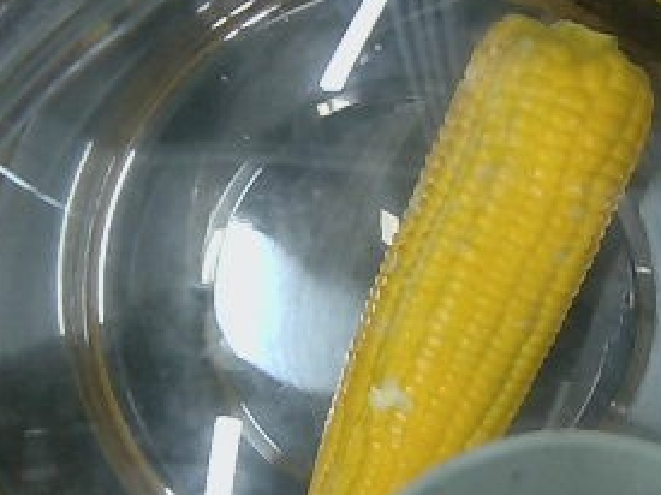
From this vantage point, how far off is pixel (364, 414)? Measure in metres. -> 0.288 metres
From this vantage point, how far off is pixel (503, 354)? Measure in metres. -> 0.276 metres
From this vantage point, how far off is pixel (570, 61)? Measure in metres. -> 0.260 metres
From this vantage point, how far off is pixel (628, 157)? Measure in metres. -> 0.267 metres
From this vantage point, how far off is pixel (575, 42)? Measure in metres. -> 0.264 metres
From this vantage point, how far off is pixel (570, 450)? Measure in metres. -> 0.151 metres
